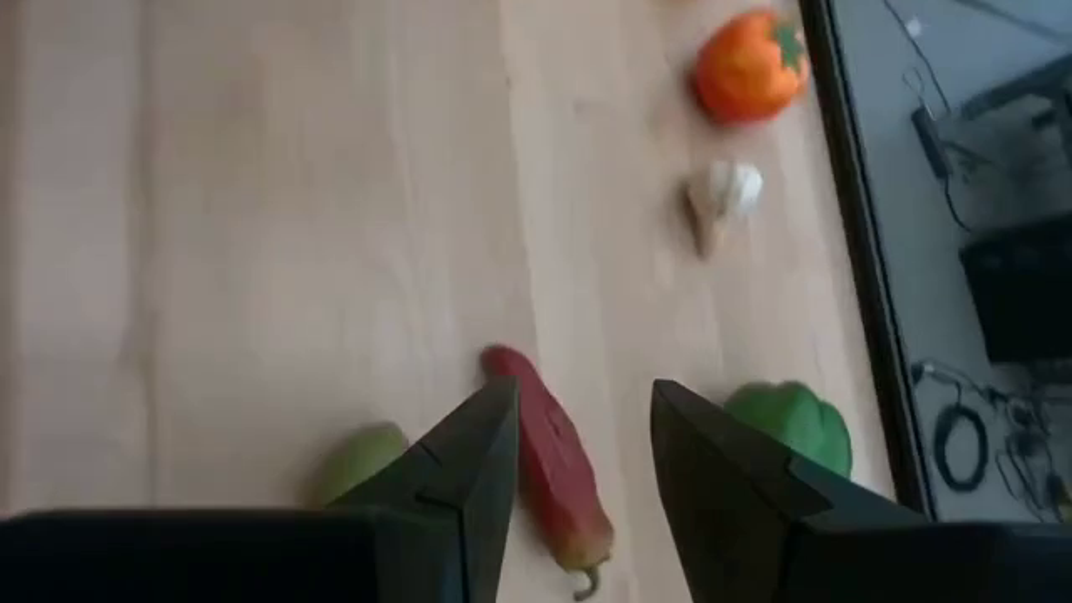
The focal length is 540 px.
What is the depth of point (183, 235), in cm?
25.4
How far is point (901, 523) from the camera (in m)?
0.056
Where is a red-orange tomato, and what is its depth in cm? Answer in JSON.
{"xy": [754, 69], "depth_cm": 36.9}
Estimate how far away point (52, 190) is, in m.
0.236
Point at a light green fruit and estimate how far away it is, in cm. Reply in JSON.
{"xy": [377, 443], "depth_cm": 24.5}
